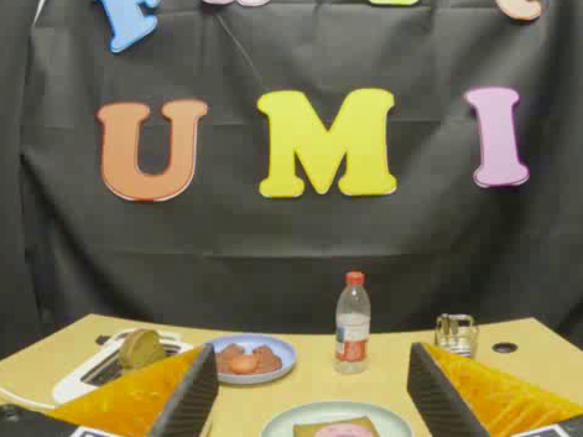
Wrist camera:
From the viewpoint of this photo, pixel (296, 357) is 727 millimetres away.
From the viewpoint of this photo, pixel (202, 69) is 981 millimetres away.
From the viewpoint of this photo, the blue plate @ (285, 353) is 757 millimetres away.
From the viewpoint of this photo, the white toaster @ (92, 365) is 397 millimetres away.
